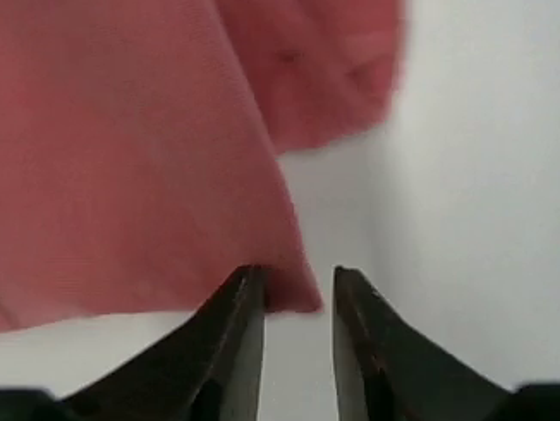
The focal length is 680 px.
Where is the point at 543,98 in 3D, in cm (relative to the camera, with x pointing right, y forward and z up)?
(9.3, 23.4, 3.9)

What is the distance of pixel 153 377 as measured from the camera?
0.085 meters

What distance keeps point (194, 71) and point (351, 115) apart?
6.8 cm

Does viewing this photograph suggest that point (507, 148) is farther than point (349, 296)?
Yes

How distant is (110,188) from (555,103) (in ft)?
0.504

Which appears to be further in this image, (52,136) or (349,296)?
(52,136)

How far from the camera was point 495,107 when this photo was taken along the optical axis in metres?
0.234

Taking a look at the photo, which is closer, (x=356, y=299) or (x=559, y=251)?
(x=356, y=299)

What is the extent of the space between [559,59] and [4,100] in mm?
183

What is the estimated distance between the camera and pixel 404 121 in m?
0.236

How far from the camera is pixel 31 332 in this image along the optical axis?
0.238 m

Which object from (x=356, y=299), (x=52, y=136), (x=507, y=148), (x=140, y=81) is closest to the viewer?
(x=356, y=299)

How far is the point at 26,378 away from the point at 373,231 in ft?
0.447

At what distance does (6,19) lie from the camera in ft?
0.650

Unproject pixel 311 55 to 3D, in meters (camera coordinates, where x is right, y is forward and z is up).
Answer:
(0.010, 0.212, 0.049)

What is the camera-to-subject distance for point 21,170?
0.209 metres

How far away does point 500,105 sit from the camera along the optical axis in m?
0.234

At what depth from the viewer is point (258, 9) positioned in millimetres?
202

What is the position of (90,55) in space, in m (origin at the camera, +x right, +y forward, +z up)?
(-0.054, 0.192, 0.044)

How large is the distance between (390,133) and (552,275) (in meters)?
0.080

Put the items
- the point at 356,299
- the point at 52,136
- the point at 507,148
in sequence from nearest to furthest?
the point at 356,299 → the point at 52,136 → the point at 507,148

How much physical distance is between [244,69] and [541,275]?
0.132 meters

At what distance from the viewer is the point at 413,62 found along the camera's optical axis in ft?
0.760
